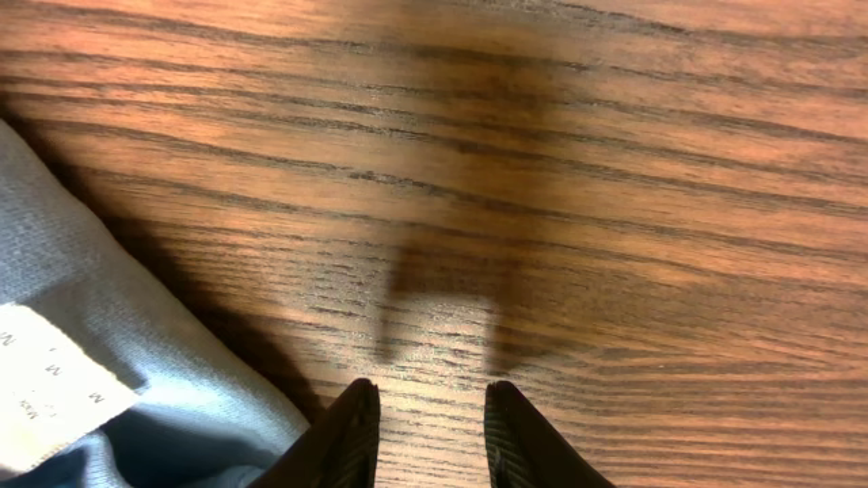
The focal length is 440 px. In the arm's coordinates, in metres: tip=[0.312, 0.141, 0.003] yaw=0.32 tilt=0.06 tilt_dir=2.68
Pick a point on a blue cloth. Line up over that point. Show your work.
Blue cloth: at (212, 424)
Spot straight below the gripper: (431, 368)
Offset right in the picture ≈ -0.054 m
Offset up in the picture ≈ -0.014 m
Picture right, in the arm's axes = (cos(yaw), sin(yaw)) = (cos(0.32), sin(0.32)) = (0.949, 0.315)
Picture up, in the arm's axes = (-sin(yaw), cos(yaw)) = (-0.315, 0.949)
Move = offset right · picture right + offset up · picture up = -0.054 · (0.949, 0.315) + (-0.014) · (-0.315, 0.949) = (-0.047, -0.030) m
Target = tip + move = (0.312, 0.141) + (-0.047, -0.030) = (0.265, 0.111) m
Distance to move = √((-0.047)² + (-0.030)²) = 0.056 m
Lined up to begin with (within 0.02 m)? 0.056 ≥ 0.02, so no
